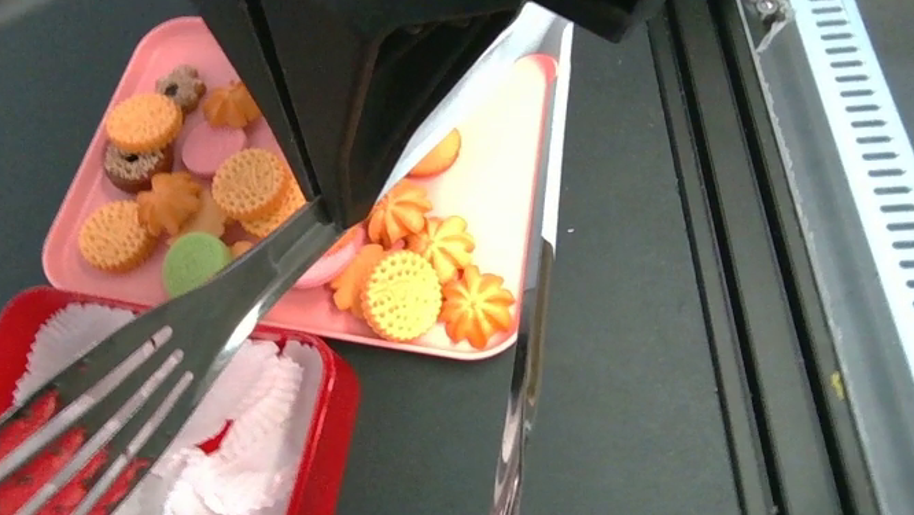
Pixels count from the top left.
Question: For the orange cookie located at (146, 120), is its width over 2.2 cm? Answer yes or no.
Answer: yes

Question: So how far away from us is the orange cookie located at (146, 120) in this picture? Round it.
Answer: Around 39 cm.

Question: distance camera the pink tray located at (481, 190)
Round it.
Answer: Looks like 36 cm.

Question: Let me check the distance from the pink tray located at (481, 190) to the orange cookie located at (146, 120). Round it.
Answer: Approximately 22 cm.

